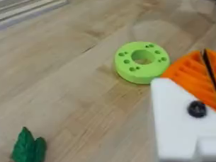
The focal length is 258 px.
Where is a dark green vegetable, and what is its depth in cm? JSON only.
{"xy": [28, 149], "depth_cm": 27.1}
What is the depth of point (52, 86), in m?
0.374
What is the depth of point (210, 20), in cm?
55.4
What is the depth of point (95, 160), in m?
0.292
